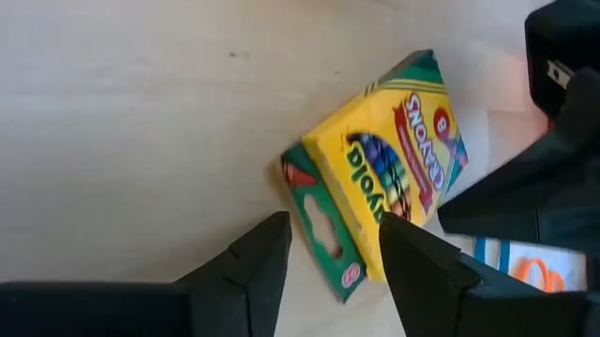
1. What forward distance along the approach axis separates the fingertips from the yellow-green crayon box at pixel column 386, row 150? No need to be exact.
About 2 centimeters.
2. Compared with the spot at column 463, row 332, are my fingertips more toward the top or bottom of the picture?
Top.
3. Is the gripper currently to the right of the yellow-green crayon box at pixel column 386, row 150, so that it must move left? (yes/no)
No.
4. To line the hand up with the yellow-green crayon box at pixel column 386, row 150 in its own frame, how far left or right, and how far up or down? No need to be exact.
Right by 2 centimeters; up by 2 centimeters.
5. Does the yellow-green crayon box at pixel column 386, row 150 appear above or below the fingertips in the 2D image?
Above.
